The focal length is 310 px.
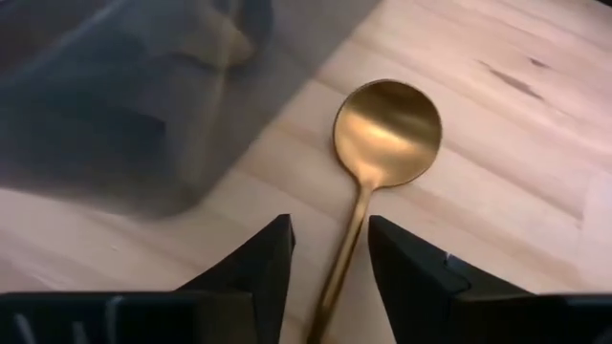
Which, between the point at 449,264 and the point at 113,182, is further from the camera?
the point at 113,182

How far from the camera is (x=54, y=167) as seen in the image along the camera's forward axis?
120 millimetres

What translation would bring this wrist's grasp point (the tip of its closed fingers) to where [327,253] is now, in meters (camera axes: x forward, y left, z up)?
(0.013, 0.001, -0.013)

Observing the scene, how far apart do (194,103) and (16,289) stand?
0.09 m

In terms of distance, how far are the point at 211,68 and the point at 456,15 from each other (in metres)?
0.12

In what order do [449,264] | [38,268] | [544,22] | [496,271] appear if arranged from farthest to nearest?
1. [544,22]
2. [496,271]
3. [38,268]
4. [449,264]

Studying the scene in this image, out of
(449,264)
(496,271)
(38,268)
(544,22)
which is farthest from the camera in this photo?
(544,22)

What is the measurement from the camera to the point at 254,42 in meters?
0.14

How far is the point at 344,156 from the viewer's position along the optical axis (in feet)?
0.42

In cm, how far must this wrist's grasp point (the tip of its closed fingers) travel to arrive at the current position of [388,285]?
2.8

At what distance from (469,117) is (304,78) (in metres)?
0.08

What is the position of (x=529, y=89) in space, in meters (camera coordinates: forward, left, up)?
(0.150, -0.110, 0.041)

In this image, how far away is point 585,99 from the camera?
15.2cm

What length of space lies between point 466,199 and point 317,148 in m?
0.07

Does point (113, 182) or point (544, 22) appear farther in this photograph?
point (544, 22)

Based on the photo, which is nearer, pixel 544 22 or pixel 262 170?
pixel 262 170

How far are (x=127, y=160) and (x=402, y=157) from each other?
0.11 meters

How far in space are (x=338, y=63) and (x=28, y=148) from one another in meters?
0.13

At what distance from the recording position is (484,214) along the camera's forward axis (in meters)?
0.14

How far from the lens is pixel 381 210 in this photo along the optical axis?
0.428 ft

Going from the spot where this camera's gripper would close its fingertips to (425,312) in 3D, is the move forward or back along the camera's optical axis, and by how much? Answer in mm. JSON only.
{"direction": "back", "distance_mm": 40}

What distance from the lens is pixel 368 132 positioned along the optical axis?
0.13 m

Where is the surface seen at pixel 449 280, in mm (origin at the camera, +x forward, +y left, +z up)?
(63, -30, -22)

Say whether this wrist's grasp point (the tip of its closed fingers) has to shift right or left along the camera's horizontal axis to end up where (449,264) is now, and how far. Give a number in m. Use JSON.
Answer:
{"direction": "right", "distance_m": 0.023}

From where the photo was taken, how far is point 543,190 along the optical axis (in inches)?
5.60

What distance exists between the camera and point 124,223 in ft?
0.38

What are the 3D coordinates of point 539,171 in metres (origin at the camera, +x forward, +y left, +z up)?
(0.144, -0.110, 0.001)
